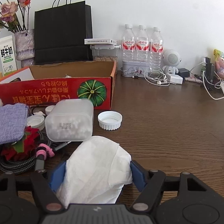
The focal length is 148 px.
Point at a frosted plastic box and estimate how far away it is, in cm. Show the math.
Pixel: (70, 122)
Edges: (45, 120), (93, 119)
Apparent size = √((93 − 45)² + (120 − 119)²) = 48 px
Actual size ≈ 6.4 cm
Distance = focal length × actual size ÷ apparent size = 148 × 6.4 ÷ 48 = 19.7 cm
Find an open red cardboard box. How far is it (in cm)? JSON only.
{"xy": [50, 92], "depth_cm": 29.3}
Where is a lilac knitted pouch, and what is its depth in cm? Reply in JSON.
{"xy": [0, 128], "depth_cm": 17.5}
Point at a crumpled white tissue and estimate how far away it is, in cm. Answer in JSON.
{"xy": [98, 164], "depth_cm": 12.6}
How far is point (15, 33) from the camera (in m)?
0.506
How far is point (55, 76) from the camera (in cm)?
49.6
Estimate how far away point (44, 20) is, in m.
0.482
